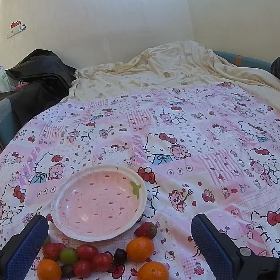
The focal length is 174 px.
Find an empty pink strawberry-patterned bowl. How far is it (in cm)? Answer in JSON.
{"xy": [99, 201], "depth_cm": 36.4}
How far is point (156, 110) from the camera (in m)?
0.610
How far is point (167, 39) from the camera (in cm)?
128.8
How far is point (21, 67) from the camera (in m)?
1.000
